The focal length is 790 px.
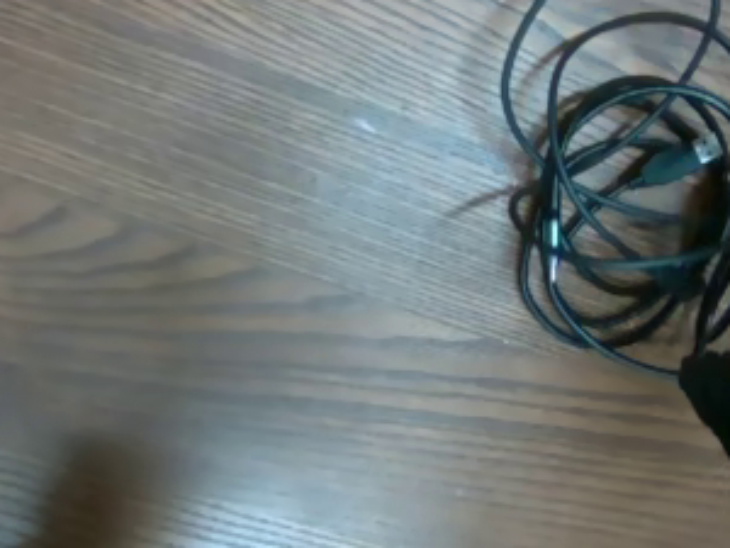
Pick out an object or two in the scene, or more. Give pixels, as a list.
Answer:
- cables [633, 154]

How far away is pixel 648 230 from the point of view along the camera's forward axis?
1.333 feet

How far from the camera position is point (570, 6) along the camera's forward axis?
394 millimetres

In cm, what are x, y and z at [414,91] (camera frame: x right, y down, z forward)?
(2.5, -8.8, 39.0)

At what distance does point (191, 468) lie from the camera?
395mm

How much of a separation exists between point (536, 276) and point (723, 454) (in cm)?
14.8

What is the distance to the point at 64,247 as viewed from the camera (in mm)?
381

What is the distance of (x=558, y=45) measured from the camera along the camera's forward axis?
1.295 feet

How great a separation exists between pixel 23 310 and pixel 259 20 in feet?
0.576

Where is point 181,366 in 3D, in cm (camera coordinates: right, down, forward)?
(-8.9, 4.6, 39.0)

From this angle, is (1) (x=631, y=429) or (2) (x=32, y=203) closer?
(2) (x=32, y=203)

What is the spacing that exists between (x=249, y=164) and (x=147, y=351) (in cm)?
10.3

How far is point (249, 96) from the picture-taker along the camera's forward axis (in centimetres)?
38.3

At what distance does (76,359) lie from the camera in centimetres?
38.6

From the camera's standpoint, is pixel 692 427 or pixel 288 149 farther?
pixel 692 427

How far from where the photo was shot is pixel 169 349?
0.389 m

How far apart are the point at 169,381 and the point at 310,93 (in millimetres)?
155
